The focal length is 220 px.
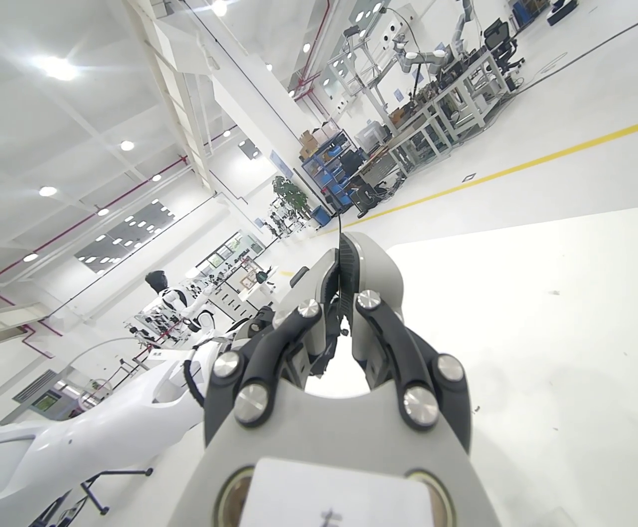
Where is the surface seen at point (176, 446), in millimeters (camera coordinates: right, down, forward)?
(-1610, 1982, 2204)

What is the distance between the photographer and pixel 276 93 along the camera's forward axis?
4.31 meters

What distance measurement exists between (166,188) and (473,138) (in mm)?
7252

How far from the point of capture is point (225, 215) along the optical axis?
6.38 metres

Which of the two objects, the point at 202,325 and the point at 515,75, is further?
the point at 515,75

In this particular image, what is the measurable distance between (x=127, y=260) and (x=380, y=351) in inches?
297.86

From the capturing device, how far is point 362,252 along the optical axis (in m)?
0.11

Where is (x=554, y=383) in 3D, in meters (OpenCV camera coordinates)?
(0.251, 0.159, 0.259)

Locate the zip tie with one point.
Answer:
[341, 225]

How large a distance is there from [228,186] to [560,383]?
711.2cm

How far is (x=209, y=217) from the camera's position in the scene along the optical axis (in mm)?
6234

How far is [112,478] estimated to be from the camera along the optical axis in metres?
2.59

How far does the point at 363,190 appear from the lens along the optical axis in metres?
4.10

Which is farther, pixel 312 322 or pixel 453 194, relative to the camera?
pixel 453 194

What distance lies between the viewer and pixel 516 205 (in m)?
1.60

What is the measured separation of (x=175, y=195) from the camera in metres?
6.13

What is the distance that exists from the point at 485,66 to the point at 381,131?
70.96 inches
